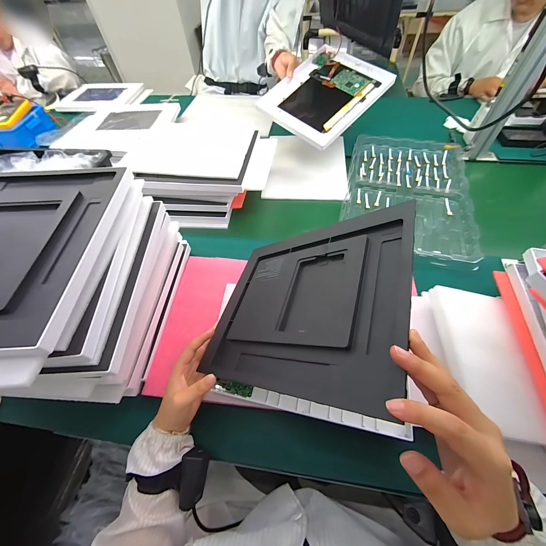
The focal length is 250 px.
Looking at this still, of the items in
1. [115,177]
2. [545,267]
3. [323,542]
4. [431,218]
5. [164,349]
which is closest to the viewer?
[323,542]

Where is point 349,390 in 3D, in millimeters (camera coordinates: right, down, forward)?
(69, 107, 229)

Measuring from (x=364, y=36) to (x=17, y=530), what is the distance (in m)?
1.919

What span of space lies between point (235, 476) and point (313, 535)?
334 mm

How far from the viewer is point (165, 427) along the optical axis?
343 millimetres

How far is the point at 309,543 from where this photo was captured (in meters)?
0.265

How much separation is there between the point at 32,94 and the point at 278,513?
1652mm

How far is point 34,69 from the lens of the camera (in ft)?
3.384

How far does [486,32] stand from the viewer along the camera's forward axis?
37.23 inches

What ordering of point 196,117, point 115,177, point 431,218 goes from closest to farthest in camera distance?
point 115,177, point 431,218, point 196,117

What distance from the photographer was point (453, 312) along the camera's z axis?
1.357ft

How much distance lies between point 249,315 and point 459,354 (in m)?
0.318

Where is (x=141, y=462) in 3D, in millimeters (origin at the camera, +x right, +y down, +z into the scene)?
(-174, 250, 333)

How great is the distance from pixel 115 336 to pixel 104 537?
0.252 m

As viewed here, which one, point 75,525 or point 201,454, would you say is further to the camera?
point 75,525

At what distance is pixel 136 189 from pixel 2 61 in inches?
55.67

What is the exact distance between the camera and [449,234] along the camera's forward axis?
604mm

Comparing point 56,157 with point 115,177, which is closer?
point 115,177

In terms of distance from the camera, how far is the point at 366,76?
70.0 centimetres

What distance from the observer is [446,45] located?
40.24 inches

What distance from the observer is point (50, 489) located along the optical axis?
96.3cm

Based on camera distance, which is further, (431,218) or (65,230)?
(431,218)

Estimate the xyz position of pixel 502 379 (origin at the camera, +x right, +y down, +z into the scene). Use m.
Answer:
(0.331, 0.154, 0.364)
